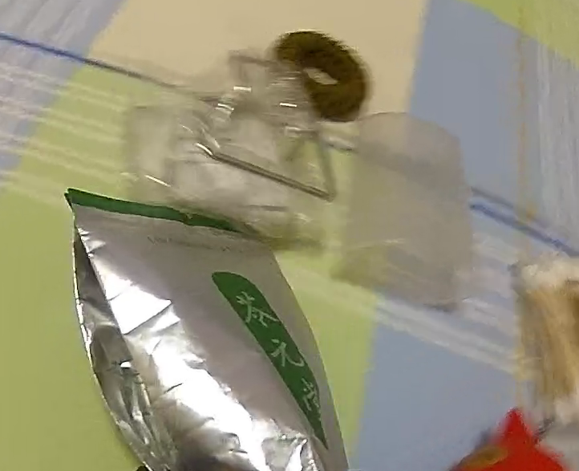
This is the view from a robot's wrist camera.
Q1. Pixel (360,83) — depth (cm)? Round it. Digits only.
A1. 27

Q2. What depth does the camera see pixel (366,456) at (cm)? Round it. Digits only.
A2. 19

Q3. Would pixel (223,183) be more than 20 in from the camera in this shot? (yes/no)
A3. No

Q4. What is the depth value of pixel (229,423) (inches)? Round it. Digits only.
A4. 5

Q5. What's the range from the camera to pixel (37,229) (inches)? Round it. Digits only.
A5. 8

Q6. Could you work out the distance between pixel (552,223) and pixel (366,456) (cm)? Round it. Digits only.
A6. 16

